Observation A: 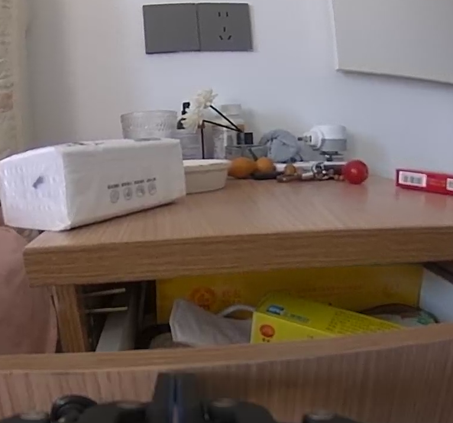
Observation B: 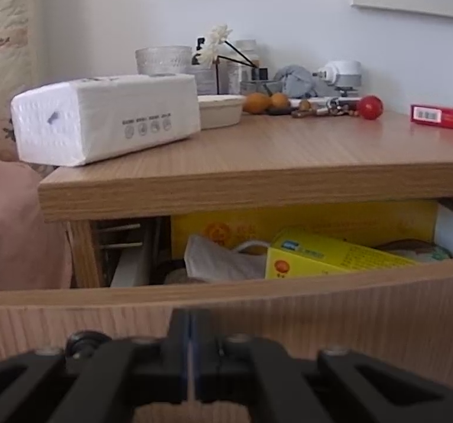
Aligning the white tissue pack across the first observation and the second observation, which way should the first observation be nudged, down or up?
up

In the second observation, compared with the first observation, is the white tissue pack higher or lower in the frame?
higher

